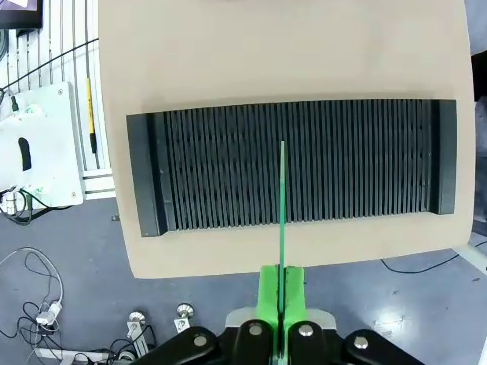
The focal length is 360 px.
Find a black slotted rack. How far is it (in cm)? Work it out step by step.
Pixel: (206, 166)
Edges: (290, 102), (299, 221)
Size in pixels = sqrt((299 - 290)**2 + (221 - 102)**2) = 119 px
Real size ~ 17.5 cm
Depth = focal length * real size / size in pixels = 360 * 17.5 / 119 = 52.9 cm
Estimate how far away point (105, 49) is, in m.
0.482
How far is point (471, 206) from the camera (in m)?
0.568
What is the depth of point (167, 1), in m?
0.473
